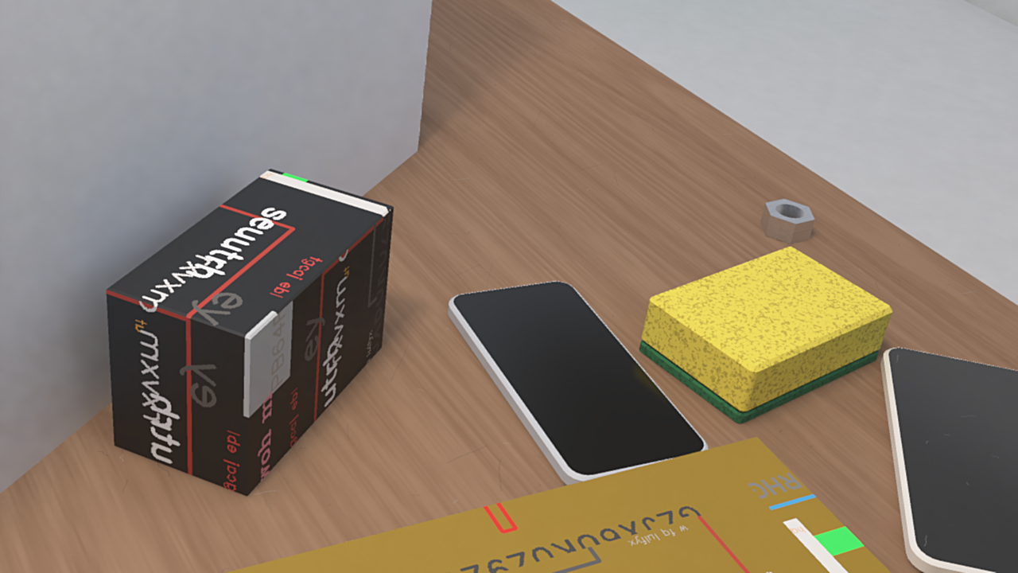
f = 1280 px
Give me the range from the camera to the phone at <571, 380>. Roughly is fine.
Answer:
569 mm
camera to the nut at <786, 221> distance pls
Roughly is fine.
Answer:
714 mm
Tell me: the box at <247, 328> or the sponge at <763, 332>, which is nearer the camera?
Answer:
the box
Can you tell me whether pixel <984, 486> or pixel <651, 524> is closer to the camera?
Answer:
pixel <651, 524>
how far behind pixel <429, 492>, depth-wise, is pixel <394, 322>? Roughly is fine.
Answer:
98 mm
From this vantage point, how far off is pixel <432, 21>? Roughly is fine.
Answer:
947 mm
What distance separates pixel <36, 422> from the camera? Roughly is fine.
Answer:
484 mm
